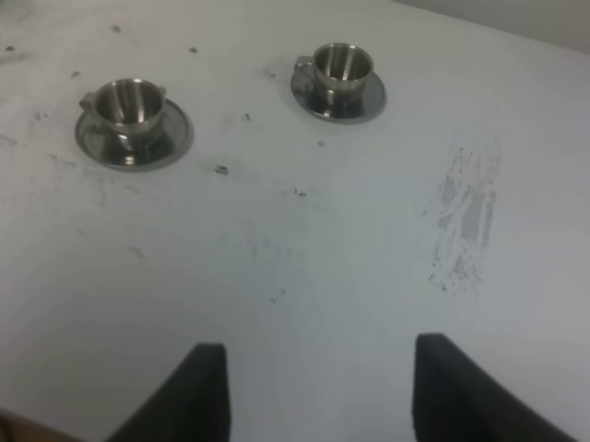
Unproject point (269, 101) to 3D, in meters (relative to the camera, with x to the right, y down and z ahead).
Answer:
(-0.026, -0.116, 0.542)

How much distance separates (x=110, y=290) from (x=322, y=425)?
172 mm

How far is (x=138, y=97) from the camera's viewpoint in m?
0.479

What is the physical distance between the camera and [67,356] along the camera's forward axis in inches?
14.29

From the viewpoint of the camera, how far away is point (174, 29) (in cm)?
59.7

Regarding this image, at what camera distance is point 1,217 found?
0.423 meters

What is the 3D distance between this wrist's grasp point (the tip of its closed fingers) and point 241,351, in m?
0.267

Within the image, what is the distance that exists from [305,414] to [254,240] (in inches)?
5.45

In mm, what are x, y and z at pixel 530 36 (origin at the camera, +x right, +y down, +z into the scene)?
(278, -221, 676)

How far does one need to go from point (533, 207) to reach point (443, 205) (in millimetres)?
80

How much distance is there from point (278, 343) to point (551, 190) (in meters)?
0.292

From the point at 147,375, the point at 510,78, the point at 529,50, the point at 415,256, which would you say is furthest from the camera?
the point at 529,50

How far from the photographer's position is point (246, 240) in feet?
1.425

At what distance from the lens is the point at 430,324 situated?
40.7 centimetres

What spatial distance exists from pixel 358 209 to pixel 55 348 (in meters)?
0.248

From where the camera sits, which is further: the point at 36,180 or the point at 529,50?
the point at 529,50

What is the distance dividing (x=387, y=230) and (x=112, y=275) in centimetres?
21.5

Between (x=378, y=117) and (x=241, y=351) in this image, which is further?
(x=378, y=117)

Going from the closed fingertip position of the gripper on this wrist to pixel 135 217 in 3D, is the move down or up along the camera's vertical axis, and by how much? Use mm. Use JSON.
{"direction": "up", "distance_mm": 33}

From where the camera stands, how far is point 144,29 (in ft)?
1.935

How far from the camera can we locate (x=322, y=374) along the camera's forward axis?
37.4 cm

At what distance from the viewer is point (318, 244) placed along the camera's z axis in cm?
44.0

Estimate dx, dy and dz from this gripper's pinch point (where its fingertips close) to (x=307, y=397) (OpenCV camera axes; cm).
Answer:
(0.4, 8.3, 24.3)

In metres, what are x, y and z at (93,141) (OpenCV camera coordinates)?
(-0.169, -0.067, 0.471)

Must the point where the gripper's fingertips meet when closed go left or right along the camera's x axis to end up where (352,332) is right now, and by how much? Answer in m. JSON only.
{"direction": "right", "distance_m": 0.037}

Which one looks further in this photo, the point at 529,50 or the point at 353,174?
the point at 529,50

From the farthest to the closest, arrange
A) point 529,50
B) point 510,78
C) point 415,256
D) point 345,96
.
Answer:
1. point 529,50
2. point 510,78
3. point 345,96
4. point 415,256
